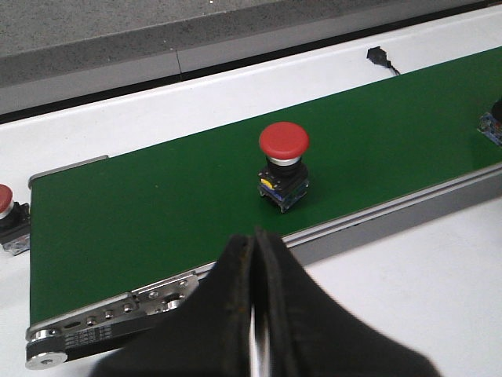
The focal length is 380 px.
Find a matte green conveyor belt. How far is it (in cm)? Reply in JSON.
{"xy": [126, 221], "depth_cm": 34.4}
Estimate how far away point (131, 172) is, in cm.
38.0
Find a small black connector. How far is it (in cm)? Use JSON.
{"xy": [377, 55], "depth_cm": 57.1}
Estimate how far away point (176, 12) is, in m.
0.51
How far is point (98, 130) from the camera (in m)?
0.52
